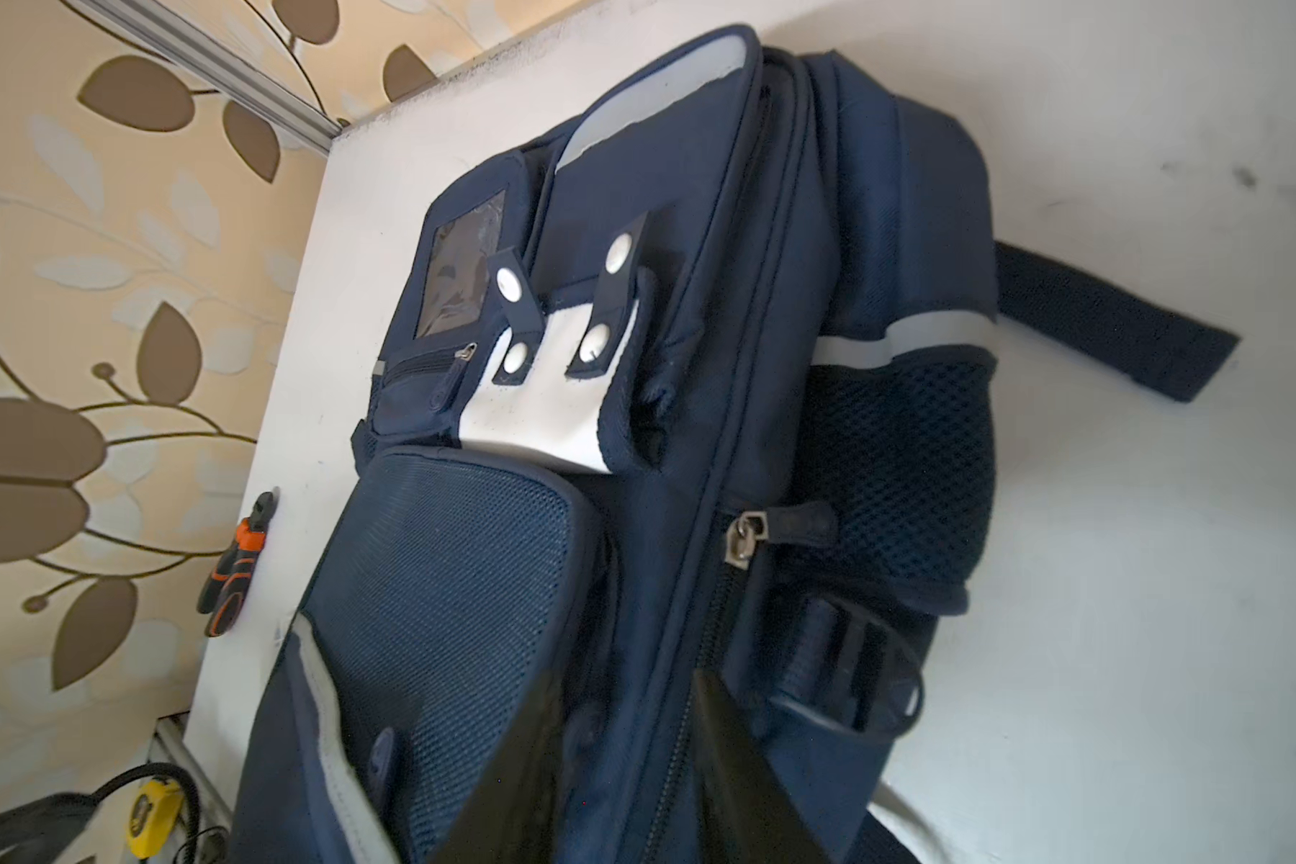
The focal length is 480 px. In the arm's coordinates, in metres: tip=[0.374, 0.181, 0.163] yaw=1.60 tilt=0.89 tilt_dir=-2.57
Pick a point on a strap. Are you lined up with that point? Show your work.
Strap: at (1159, 346)
Going straight down, the gripper lands at: (800, 629)
Error right in the picture ≈ 0.133 m
Error up in the picture ≈ 0.097 m
Picture right, in the arm's axes = (cos(yaw), sin(yaw)) = (cos(1.60), sin(1.60)) = (-0.029, 1.000)
Picture up, in the arm's axes = (-sin(yaw), cos(yaw)) = (-1.000, -0.029)
Move = error right × picture right + error up × picture up = 0.133 × (-0.029, 1.000) + 0.097 × (-1.000, -0.029) = (-0.101, 0.130) m
Target = tip + move = (0.374, 0.181) + (-0.101, 0.130) = (0.273, 0.311) m
Length of the move = √((-0.101)² + 0.130²) = 0.165 m
Lined up (within 0.02 m)? 0.165 ≥ 0.02, so no
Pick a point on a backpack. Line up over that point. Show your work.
Backpack: at (675, 436)
Going straight down, the gripper lands at: (800, 629)
Error right in the picture ≈ -0.009 m
Error up in the picture ≈ 0.062 m
Picture right, in the arm's axes = (cos(yaw), sin(yaw)) = (cos(1.60), sin(1.60)) = (-0.029, 1.000)
Picture up, in the arm's axes = (-sin(yaw), cos(yaw)) = (-1.000, -0.029)
Move = error right × picture right + error up × picture up = -0.009 × (-0.029, 1.000) + 0.062 × (-1.000, -0.029) = (-0.062, -0.011) m
Target = tip + move = (0.374, 0.181) + (-0.062, -0.011) = (0.312, 0.170) m
Length of the move = √((-0.062)² + (-0.011)²) = 0.063 m
Lined up already (within 0.02 m)? 0.063 ≥ 0.02, so no
